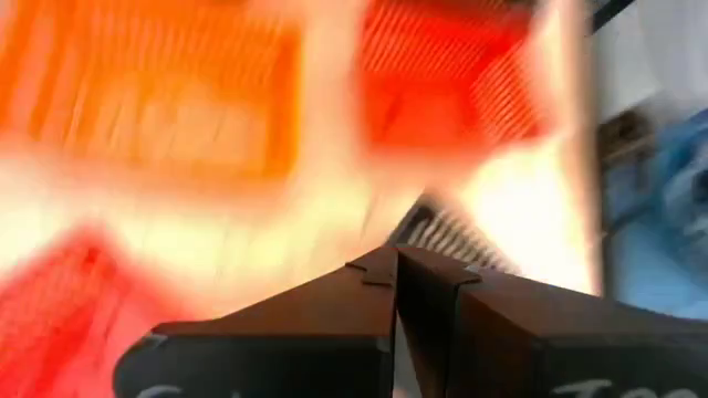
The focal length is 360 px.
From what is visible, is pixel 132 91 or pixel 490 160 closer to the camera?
pixel 132 91

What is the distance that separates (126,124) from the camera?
0.733 feet

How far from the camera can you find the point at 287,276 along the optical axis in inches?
9.85

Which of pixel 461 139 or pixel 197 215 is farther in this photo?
pixel 461 139

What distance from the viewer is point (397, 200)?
293 millimetres

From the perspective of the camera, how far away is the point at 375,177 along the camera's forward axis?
0.29 metres

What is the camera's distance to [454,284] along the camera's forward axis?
0.06 m

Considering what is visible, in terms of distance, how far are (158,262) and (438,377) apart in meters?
0.20

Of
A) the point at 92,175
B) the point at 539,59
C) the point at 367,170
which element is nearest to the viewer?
the point at 92,175

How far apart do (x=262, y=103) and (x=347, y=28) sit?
101 millimetres

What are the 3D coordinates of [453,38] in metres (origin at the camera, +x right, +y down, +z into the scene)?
(0.081, -0.139, 0.301)

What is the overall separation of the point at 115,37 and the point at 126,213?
117mm

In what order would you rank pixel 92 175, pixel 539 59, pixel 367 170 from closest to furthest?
pixel 92 175 → pixel 367 170 → pixel 539 59

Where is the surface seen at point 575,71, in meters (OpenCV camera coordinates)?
(0.238, -0.143, 0.387)

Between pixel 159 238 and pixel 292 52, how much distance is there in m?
0.16

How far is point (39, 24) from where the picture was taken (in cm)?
21.7

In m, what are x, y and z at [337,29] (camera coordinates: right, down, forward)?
(-0.016, -0.141, 0.291)

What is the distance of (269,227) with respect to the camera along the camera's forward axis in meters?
0.25

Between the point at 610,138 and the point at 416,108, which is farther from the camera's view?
the point at 610,138

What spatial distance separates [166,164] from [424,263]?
0.21 metres

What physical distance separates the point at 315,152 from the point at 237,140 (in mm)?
60

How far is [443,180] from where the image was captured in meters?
0.30

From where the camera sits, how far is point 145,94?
0.23 meters
